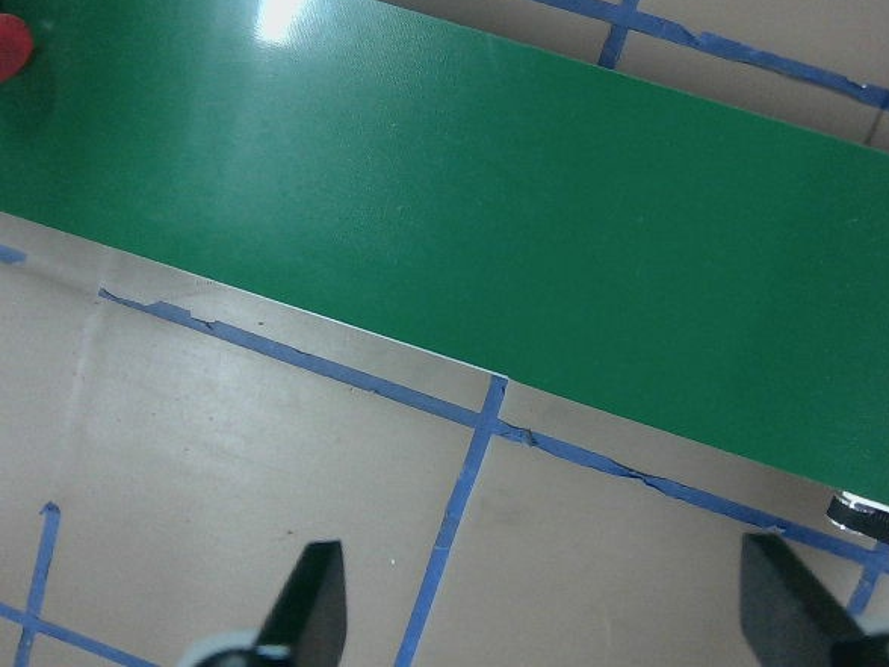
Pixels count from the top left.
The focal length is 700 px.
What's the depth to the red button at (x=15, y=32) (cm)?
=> 33.3 centimetres
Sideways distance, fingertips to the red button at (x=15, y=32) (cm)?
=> Left by 23.8 centimetres
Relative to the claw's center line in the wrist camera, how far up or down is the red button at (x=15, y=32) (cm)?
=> Up by 16.7 centimetres
